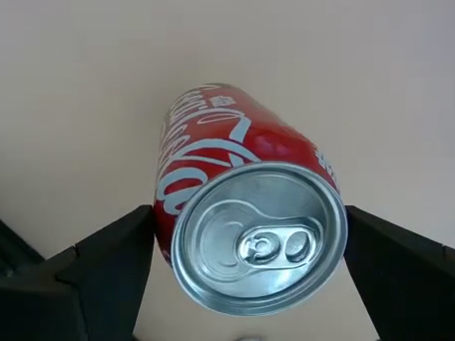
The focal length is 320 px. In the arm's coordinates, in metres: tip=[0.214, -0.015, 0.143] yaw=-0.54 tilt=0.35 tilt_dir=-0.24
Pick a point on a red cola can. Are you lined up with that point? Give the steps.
Red cola can: pixel (250, 209)
Where the gripper would land: (247, 221)
Offset right in the picture ≈ -0.005 m
Offset up in the picture ≈ 0.011 m
Picture right, in the arm's axes = (cos(yaw), sin(yaw)) = (cos(-0.54), sin(-0.54)) = (0.858, -0.514)
Picture up, in the arm's axes = (-sin(yaw), cos(yaw)) = (0.514, 0.858)
Move = offset right · picture right + offset up · picture up = -0.005 · (0.858, -0.514) + 0.011 · (0.514, 0.858) = (0.001, 0.012) m
New position = tip + move = (0.214, -0.015) + (0.001, 0.012) = (0.215, -0.003) m
Distance to move = √(0.001² + 0.012²) = 0.012 m
Lined up (within 0.02 m)? 0.012 < 0.02, so yes
